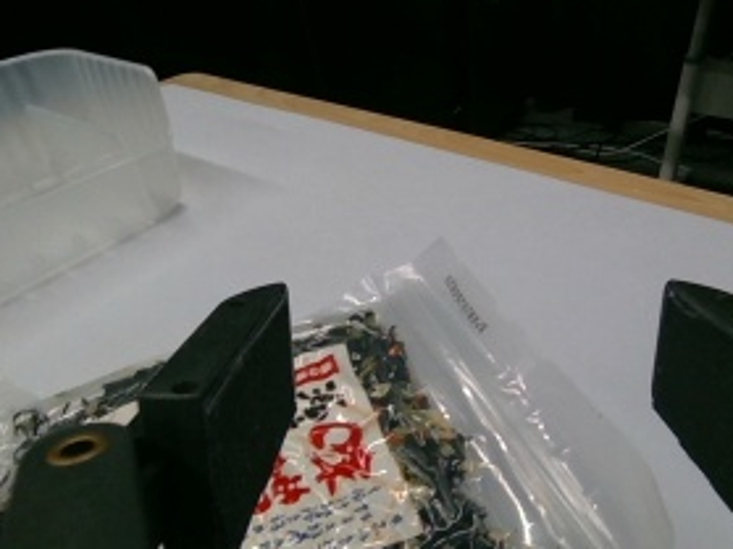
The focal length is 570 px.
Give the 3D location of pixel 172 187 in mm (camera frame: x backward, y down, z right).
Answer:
(-406, -59, -131)

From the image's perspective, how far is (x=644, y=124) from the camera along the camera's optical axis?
2017 mm

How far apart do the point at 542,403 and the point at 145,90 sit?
319 mm

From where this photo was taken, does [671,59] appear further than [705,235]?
Yes

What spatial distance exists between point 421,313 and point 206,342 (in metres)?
0.210

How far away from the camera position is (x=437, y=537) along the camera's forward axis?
0.183 meters

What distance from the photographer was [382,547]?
18.3 centimetres

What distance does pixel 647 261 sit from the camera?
31.7 cm

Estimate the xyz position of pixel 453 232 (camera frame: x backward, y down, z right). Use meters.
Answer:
(-0.364, -0.027, 0.056)

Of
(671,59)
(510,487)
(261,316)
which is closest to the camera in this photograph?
(261,316)

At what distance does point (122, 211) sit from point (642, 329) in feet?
1.052

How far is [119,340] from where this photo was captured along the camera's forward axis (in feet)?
1.028

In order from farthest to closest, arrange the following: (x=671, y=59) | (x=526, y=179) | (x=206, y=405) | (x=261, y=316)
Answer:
(x=671, y=59), (x=526, y=179), (x=261, y=316), (x=206, y=405)

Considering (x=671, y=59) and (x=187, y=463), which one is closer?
(x=187, y=463)

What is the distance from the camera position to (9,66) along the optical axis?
16.73 inches

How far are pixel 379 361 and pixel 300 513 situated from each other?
0.075 m

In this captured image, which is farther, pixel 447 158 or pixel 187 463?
pixel 447 158

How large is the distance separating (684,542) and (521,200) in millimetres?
244

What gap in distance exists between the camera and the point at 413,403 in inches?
9.04

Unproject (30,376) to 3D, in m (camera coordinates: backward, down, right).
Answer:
(-0.299, 0.051, -0.165)

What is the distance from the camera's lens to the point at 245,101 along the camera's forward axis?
0.625m

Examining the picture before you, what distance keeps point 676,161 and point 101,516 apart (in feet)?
5.858

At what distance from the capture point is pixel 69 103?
45.8cm
